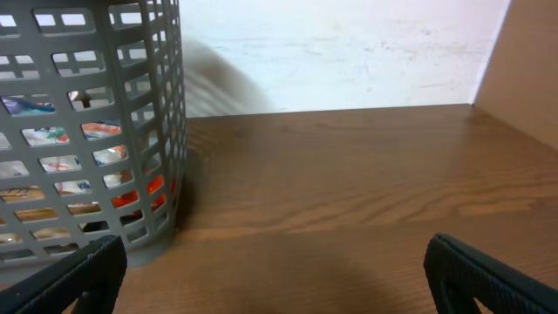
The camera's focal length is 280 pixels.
| depth of the spot at (134, 105) (centimetres) | 20 |
| depth difference (the brown panel @ (532, 60) farther than the spot at (247, 247)) (centimetres) | 21 |
| the spot at (407, 60) → the brown panel @ (532, 60) length (centimetres) | 21 |
